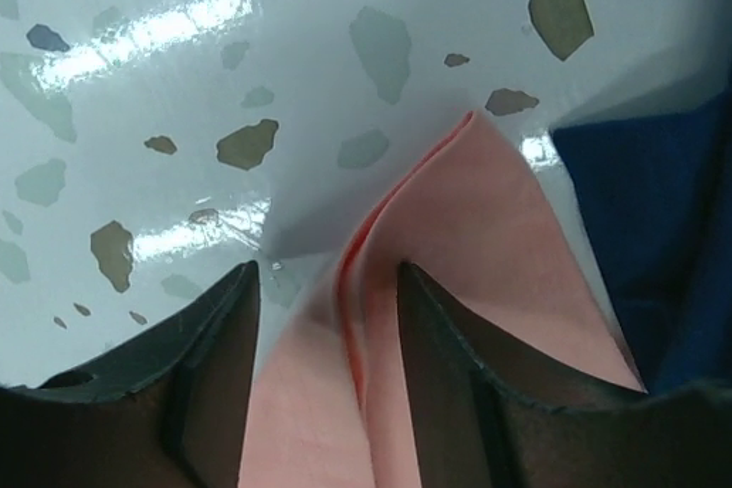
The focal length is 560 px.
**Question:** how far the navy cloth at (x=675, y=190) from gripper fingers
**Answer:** approx 8.3 cm

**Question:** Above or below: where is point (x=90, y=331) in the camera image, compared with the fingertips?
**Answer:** below

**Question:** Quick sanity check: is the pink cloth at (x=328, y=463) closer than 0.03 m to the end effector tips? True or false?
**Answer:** false

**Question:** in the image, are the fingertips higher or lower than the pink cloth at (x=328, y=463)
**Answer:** higher

